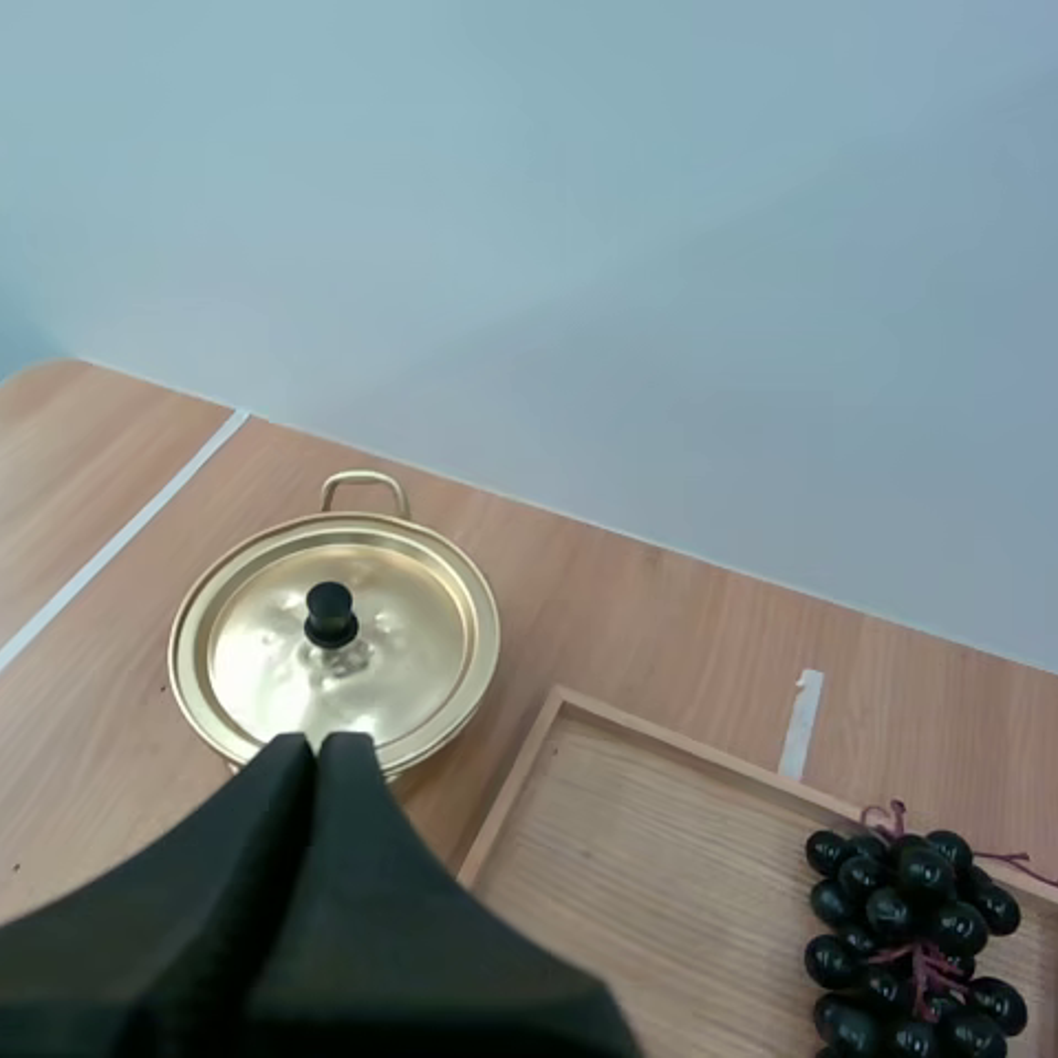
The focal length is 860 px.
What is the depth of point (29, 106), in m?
0.559
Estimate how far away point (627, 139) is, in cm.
39.8
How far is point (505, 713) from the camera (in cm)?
49.3
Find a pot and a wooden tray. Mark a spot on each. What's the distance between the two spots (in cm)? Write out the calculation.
Pot: at (344, 618), depth ≈ 42.3 cm
Wooden tray: at (633, 847), depth ≈ 42.7 cm
Offset in the image plane ≈ 18.5 cm
Depth offset = 42.7 - 42.3 = 0.4 cm
Distance = sqrt(offset in the image plane^2 + depth offset^2) = sqrt(18.5^2 + 0.4^2) = 18.5 cm
